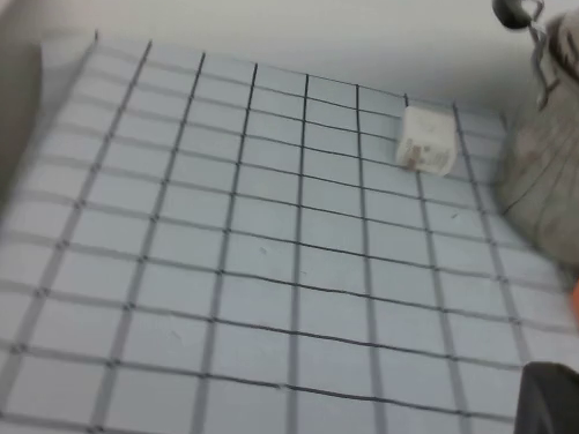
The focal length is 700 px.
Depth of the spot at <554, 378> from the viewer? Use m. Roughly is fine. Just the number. 0.10
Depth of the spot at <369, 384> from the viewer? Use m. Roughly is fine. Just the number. 0.39
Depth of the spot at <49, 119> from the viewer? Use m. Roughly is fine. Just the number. 0.55
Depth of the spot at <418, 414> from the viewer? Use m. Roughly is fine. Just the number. 0.38
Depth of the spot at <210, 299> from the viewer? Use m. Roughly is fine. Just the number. 0.42
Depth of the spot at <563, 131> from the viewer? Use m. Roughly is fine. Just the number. 0.48
